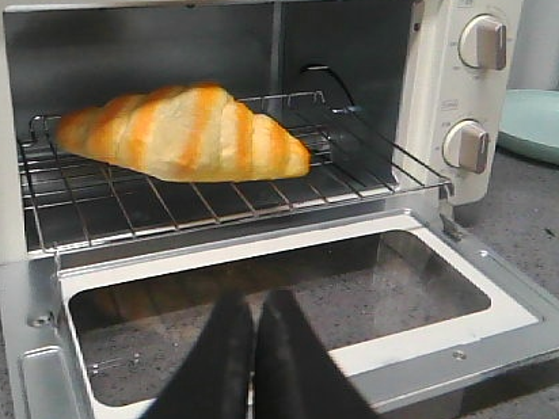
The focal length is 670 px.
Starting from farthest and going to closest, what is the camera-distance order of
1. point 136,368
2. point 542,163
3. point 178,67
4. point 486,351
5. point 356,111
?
point 542,163 > point 178,67 > point 356,111 > point 136,368 > point 486,351

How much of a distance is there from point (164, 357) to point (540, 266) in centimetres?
27.2

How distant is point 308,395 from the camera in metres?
0.081

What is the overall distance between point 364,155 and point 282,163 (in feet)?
0.490

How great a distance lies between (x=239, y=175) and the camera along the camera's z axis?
0.382m

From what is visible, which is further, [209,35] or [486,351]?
[209,35]

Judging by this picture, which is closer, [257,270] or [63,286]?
[63,286]

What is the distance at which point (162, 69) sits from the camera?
0.560 meters

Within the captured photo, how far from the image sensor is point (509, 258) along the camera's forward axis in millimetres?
493

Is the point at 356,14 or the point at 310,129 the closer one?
the point at 356,14

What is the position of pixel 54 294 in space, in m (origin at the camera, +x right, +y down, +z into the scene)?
(-0.119, 0.045, 0.356)

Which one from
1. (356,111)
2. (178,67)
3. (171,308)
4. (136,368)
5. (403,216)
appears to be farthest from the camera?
(178,67)

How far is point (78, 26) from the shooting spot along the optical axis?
50.4 centimetres

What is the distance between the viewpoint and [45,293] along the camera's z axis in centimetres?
35.9

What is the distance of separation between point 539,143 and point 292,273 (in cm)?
31.4

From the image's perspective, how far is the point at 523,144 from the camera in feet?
2.150

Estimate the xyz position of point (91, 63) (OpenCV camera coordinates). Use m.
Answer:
(-0.150, -0.117, 0.523)

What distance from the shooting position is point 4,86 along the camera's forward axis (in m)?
0.321

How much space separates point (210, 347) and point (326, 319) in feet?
1.081

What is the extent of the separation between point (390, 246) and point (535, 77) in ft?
1.845

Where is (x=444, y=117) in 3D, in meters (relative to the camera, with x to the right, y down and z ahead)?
(0.111, -0.062, 0.452)

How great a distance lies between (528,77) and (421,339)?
665 mm

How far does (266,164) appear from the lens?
38.3cm
